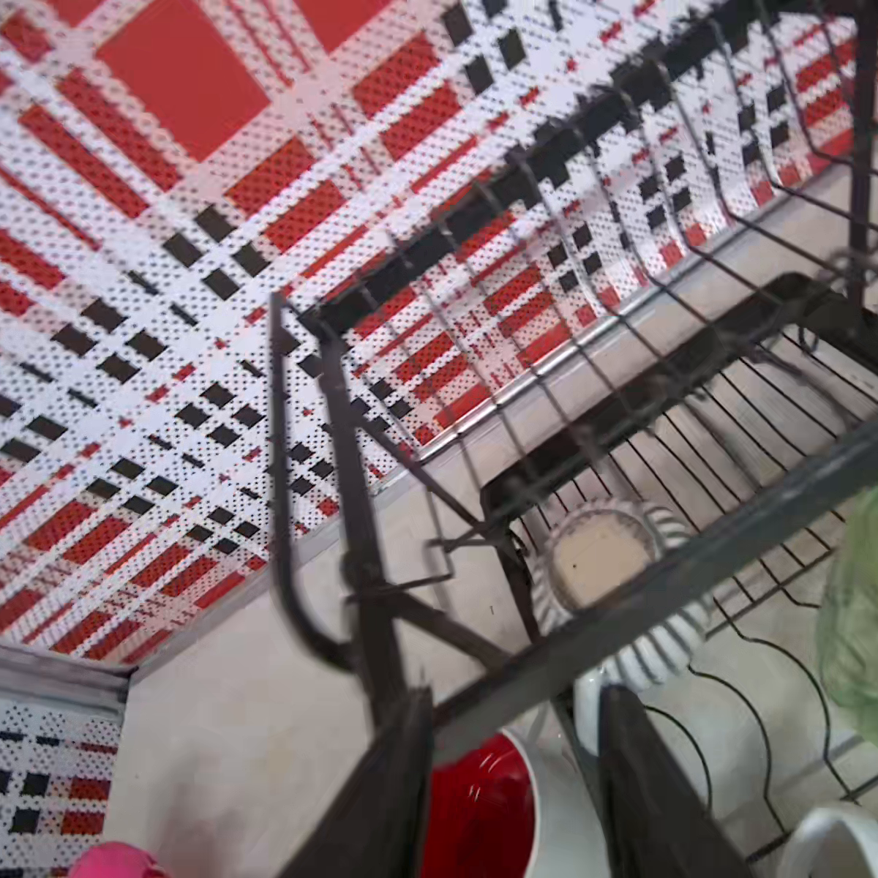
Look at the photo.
**Question:** How far off is the rack at <744, 400> from the hand's fingertips?
**Answer:** Measured at the fingertips, my distance to the rack at <744, 400> is 13.6 inches.

**Question:** aim check on the mug at <612, 538>, tolerance 2 inches
**Answer:** No.

**Question:** How much more must the gripper move forward for its fingers to be level with the mug at <612, 538>?
**Answer:** Projected onto the approach axis, the distance from the fingertips to the mug at <612, 538> comes to 6.1 inches.

